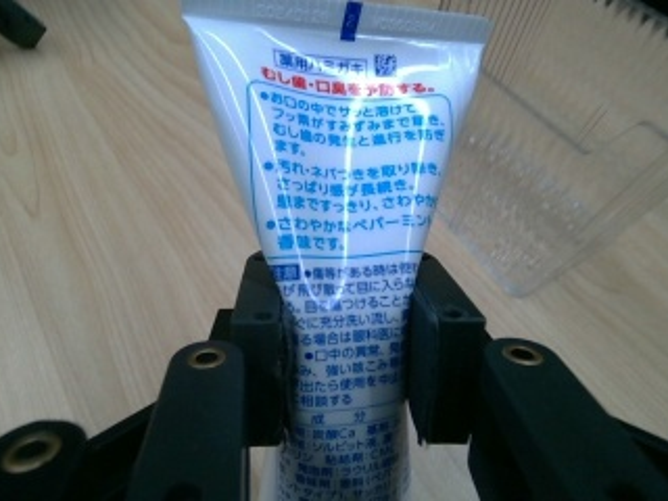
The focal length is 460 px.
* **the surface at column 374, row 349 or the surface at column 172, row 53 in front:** surface at column 374, row 349
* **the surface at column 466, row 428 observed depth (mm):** 79
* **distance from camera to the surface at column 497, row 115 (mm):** 186
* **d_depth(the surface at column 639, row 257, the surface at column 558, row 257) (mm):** 57
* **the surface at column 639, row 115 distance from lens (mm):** 232
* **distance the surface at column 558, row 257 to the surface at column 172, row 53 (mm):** 266
